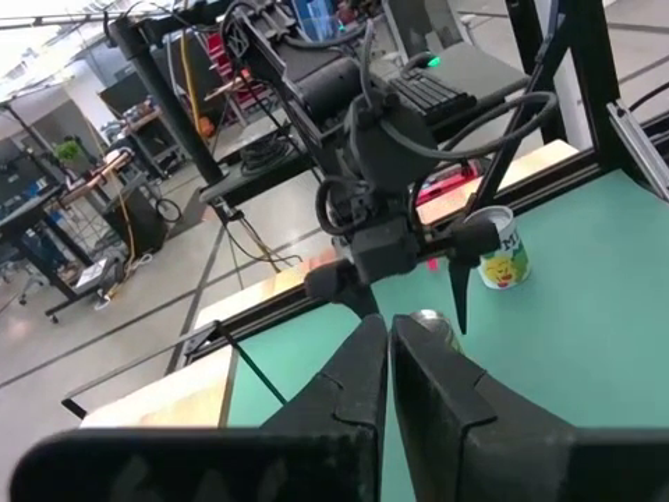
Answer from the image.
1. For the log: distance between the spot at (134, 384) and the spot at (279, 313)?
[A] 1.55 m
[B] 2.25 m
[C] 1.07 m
[B]
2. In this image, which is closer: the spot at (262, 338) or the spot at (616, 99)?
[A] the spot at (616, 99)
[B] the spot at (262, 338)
[A]
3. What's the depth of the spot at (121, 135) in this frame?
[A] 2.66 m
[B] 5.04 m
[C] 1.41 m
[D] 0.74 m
[B]
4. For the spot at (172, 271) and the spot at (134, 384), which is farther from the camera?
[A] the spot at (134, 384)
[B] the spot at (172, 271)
[B]
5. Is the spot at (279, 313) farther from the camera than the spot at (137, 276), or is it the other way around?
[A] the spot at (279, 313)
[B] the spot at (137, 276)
[B]
